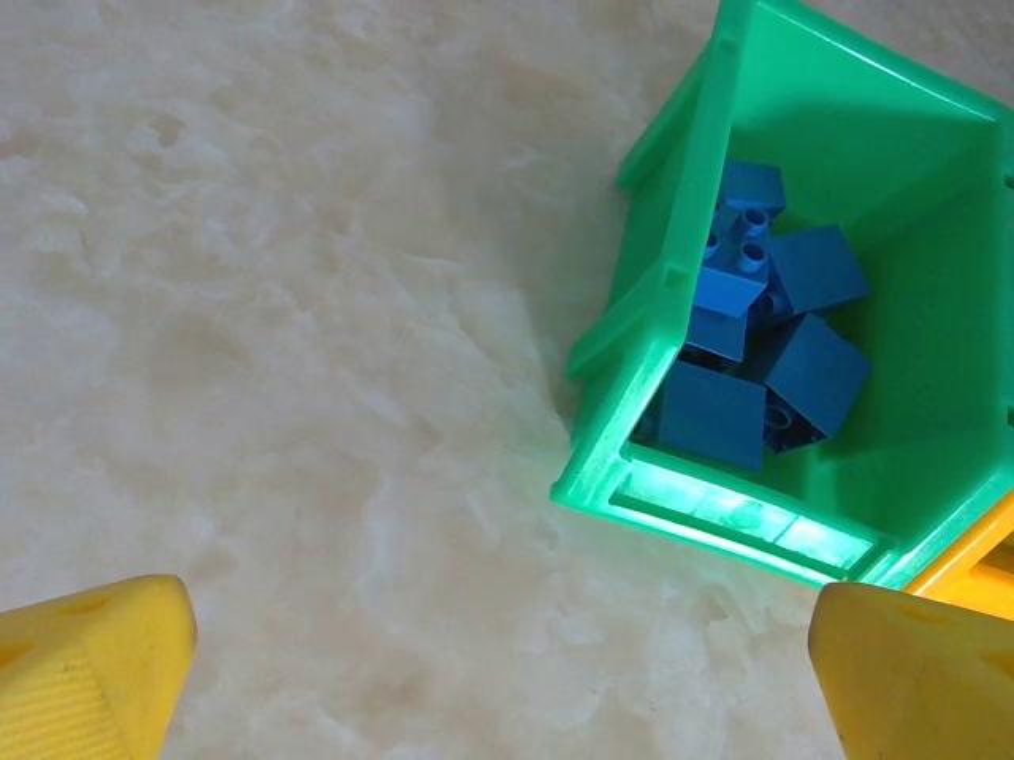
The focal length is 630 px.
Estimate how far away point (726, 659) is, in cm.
22.1
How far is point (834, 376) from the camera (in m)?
0.225
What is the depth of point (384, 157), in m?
0.245
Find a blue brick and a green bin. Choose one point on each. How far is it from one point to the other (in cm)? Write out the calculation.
Blue brick: pixel (713, 410), depth ~ 21.0 cm
Green bin: pixel (895, 154), depth ~ 24.1 cm
Offset in the image plane ~ 12.9 cm
Depth offset = 24.1 - 21.0 = 3.1 cm
Total distance = sqrt(offset in the image plane**2 + depth offset**2) = sqrt(12.9**2 + 3.1**2) = 13.3 cm
